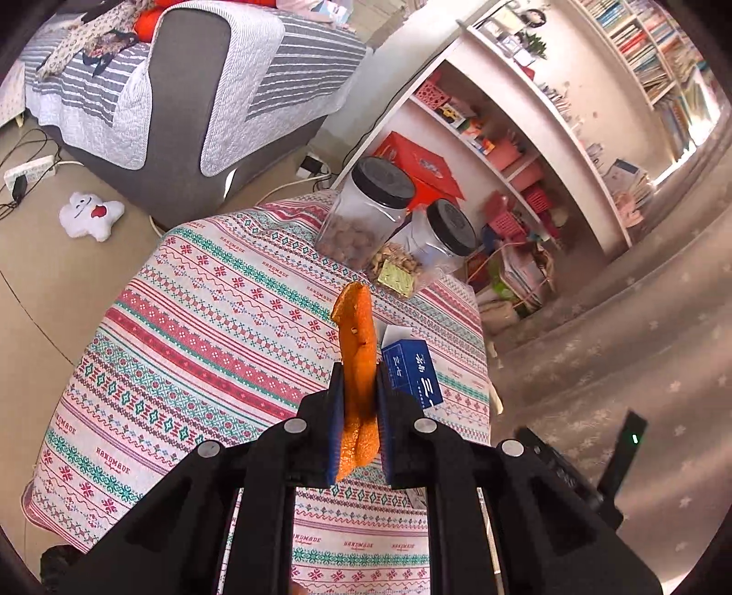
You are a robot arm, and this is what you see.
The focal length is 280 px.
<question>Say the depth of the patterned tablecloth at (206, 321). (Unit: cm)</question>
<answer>29 cm</answer>
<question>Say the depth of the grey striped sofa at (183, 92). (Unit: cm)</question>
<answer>27 cm</answer>
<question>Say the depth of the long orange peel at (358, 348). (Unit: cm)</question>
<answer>10 cm</answer>
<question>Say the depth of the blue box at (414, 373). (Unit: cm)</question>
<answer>37 cm</answer>
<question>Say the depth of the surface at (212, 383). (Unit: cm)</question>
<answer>26 cm</answer>
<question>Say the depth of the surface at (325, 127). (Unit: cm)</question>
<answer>102 cm</answer>
